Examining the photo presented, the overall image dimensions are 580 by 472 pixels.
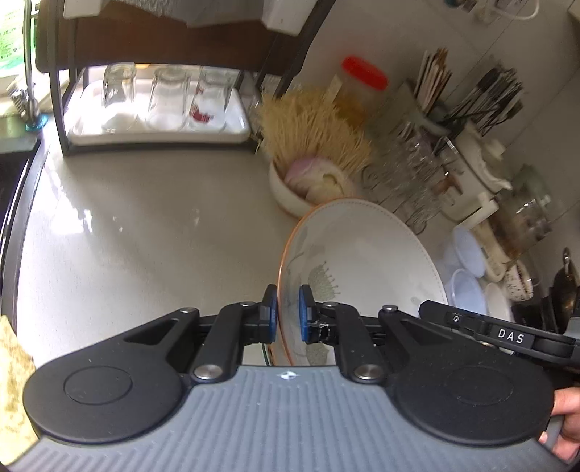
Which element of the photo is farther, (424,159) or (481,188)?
(481,188)

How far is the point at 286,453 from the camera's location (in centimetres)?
3.6

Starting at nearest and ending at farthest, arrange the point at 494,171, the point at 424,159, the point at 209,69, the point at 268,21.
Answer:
the point at 268,21, the point at 209,69, the point at 424,159, the point at 494,171

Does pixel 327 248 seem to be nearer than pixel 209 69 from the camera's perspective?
Yes

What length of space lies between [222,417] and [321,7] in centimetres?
34.1

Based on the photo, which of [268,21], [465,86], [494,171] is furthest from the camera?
[465,86]

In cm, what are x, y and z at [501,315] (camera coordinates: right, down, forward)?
(46.4, 19.1, 43.6)

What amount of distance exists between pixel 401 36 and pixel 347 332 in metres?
0.571

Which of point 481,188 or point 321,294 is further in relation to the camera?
point 481,188

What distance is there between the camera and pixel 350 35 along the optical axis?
399mm

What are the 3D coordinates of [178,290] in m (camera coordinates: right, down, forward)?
(-0.112, 0.063, 0.253)

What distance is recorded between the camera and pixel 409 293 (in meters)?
0.223

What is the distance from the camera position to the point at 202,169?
0.345m

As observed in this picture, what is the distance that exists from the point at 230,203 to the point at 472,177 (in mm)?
501

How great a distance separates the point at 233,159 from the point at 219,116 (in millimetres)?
73

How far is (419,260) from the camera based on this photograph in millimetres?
227

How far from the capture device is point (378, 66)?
0.473 metres

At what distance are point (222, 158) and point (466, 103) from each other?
0.622m

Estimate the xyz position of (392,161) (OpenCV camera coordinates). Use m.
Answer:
(0.164, -0.105, 0.399)

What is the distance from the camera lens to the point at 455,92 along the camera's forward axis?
22.13 inches

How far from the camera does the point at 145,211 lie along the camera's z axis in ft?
0.913

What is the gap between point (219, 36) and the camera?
287 mm

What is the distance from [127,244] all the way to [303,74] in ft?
1.400
